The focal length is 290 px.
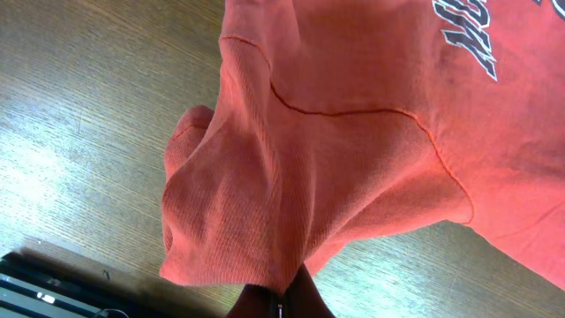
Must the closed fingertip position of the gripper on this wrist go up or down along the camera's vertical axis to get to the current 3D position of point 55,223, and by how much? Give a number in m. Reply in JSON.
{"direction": "down", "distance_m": 0.020}

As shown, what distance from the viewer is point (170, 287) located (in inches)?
10.08

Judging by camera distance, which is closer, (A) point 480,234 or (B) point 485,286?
(A) point 480,234

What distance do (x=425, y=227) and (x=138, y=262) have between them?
25.3 cm

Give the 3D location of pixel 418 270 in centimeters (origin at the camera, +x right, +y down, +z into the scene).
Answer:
(12.2, 10.0, 25.7)

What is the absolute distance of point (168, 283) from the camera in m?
0.26

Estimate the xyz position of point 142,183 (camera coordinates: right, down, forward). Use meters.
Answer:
(-0.114, 0.019, 0.231)

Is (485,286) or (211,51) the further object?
(485,286)

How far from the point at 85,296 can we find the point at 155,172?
0.419 feet

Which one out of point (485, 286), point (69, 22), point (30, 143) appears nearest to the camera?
point (69, 22)

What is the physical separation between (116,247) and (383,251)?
23.2 centimetres

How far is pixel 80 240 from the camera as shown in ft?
0.80

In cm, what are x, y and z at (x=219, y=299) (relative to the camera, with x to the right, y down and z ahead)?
(-5.8, 12.7, 26.1)

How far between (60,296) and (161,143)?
0.16 meters

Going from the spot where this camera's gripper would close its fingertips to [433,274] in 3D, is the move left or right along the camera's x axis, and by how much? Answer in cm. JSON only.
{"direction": "right", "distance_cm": 13.7}

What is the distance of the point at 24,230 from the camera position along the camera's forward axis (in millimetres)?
240

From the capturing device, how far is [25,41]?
203 mm

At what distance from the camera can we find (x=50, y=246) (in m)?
0.24

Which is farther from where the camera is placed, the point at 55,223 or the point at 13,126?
the point at 55,223

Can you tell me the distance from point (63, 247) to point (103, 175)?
0.262 feet

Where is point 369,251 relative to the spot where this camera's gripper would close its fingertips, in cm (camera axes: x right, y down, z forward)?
(7.7, 4.7, 15.6)

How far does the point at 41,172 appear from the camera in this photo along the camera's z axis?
0.23 metres

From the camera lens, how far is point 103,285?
0.26m

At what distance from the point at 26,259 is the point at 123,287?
8.4cm

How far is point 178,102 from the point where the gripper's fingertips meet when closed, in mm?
163

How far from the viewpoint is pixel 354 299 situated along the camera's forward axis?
0.26m

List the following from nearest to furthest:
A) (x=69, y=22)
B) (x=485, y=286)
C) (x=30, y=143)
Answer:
(x=69, y=22)
(x=30, y=143)
(x=485, y=286)
